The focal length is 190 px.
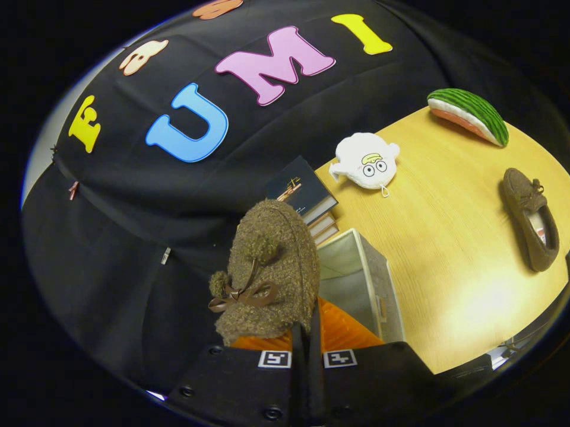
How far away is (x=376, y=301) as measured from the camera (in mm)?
179

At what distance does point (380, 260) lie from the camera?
297 mm

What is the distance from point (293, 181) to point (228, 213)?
1.599 feet

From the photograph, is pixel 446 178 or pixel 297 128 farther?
pixel 297 128

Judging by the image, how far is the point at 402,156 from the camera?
0.47 m

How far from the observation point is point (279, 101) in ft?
1.94

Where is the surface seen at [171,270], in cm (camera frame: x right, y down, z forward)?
(-59.6, 32.7, 84.8)

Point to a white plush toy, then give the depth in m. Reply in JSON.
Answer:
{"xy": [366, 161], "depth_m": 0.426}

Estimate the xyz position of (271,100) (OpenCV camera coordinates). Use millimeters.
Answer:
(-63, -462, 585)

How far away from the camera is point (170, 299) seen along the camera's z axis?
2.415ft

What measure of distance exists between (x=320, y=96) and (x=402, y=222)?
1.884ft

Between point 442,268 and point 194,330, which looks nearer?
point 442,268

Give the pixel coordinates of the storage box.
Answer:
[364,279]

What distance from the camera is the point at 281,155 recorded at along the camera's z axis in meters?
0.75

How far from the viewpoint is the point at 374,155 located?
1.376 ft

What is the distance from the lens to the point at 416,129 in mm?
483

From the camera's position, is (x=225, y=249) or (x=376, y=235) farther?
(x=225, y=249)

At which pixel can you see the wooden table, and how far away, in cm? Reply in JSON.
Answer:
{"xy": [456, 266], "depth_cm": 23.6}

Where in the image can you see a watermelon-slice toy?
(471, 115)

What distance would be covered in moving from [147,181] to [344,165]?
0.81 meters

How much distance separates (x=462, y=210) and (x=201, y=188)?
0.90 meters

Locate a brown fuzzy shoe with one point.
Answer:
(269, 266)
